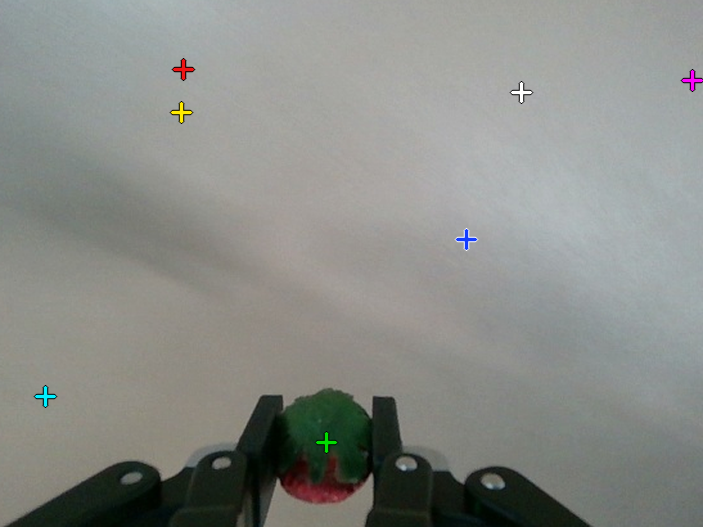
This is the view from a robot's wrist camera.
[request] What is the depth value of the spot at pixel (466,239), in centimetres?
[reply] Approx. 30.6 centimeters.
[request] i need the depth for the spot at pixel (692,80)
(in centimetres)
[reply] Approx. 28.8 centimeters.
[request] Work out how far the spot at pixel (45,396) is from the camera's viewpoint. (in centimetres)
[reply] Approx. 31.2 centimeters.
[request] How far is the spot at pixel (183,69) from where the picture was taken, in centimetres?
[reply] Approx. 26.7 centimeters.
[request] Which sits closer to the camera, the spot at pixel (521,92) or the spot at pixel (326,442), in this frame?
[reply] The spot at pixel (326,442).
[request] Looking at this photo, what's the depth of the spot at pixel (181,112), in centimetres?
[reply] Approx. 27.3 centimeters.
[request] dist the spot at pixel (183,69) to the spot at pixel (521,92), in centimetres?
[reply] Approx. 19.0 centimeters.
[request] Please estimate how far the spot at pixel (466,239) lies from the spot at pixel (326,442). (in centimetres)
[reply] Approx. 19.7 centimeters.
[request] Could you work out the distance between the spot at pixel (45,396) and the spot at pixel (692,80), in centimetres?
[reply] Approx. 43.8 centimeters.
